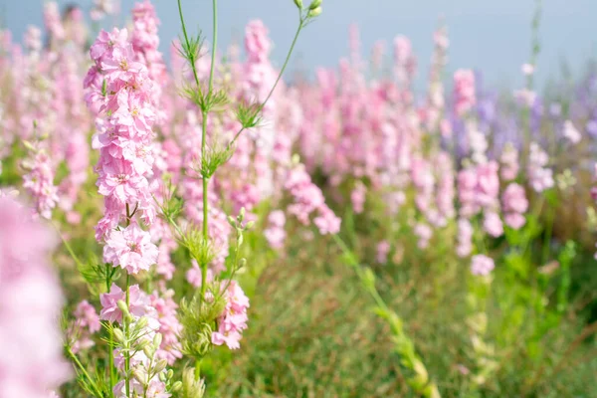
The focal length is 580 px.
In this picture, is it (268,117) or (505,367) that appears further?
(505,367)

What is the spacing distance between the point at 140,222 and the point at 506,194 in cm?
261

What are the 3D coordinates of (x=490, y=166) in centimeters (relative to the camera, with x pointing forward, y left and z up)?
(382, -126, 21)

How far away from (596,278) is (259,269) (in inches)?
135

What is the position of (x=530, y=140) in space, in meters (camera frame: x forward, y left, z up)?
(7.42, -2.97, 0.74)

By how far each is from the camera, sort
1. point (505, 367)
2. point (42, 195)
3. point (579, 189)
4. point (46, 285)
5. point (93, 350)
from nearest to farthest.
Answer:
1. point (46, 285)
2. point (42, 195)
3. point (93, 350)
4. point (505, 367)
5. point (579, 189)

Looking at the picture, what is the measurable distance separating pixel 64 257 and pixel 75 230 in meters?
0.58

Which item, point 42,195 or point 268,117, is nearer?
point 42,195

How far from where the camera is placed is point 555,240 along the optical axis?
6.34 metres

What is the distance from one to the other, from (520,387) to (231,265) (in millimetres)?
2286

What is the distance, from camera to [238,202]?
2.96 metres

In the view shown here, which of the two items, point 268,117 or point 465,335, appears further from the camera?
point 465,335

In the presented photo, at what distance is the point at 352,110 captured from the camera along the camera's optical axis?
6.94 m

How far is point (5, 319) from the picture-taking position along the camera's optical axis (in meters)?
0.62

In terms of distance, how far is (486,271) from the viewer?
11.9 feet

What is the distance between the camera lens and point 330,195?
23.3ft

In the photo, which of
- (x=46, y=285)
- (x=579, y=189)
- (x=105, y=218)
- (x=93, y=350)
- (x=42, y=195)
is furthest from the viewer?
(x=579, y=189)

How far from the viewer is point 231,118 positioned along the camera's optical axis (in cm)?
301

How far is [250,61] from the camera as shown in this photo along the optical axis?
312cm

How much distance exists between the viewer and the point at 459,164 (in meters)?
8.07

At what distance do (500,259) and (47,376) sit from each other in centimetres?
579

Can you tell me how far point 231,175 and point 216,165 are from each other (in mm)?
1425

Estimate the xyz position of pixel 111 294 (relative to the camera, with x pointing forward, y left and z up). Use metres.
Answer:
(1.53, 0.49, -0.25)
